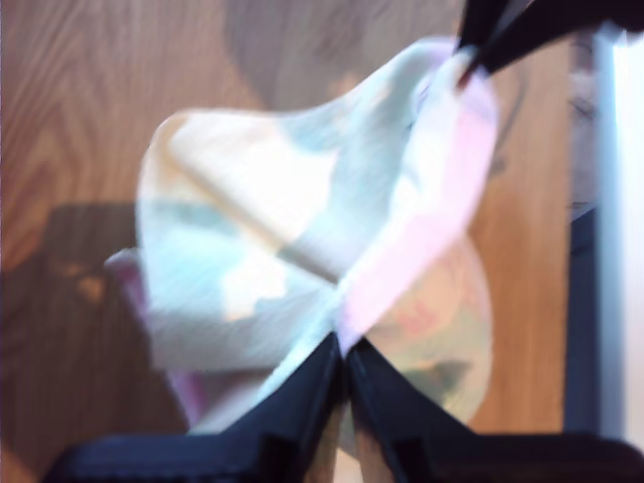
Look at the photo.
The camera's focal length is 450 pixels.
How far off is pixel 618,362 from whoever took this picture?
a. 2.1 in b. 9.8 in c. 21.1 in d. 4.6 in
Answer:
b
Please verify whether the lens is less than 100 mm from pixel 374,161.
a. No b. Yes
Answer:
a
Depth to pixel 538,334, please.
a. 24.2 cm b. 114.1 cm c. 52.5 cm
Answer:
a
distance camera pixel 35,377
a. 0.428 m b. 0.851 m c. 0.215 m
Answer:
c
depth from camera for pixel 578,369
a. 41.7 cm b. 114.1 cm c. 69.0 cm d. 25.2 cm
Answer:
d
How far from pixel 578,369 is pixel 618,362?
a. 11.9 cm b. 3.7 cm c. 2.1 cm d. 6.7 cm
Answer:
c
